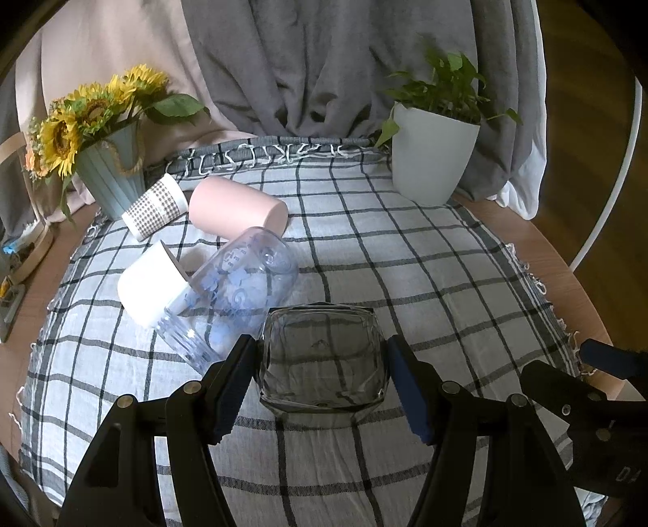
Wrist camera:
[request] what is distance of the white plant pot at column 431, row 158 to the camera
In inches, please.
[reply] About 12.2 inches.
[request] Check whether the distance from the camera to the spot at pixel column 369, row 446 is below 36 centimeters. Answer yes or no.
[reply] Yes.
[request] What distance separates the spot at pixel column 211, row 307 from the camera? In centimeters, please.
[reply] About 16.4 centimeters.
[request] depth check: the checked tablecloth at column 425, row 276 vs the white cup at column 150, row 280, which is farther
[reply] The checked tablecloth.
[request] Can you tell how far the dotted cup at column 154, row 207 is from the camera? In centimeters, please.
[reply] About 28.3 centimeters.
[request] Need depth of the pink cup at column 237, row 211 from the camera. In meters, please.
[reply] About 0.253 meters.
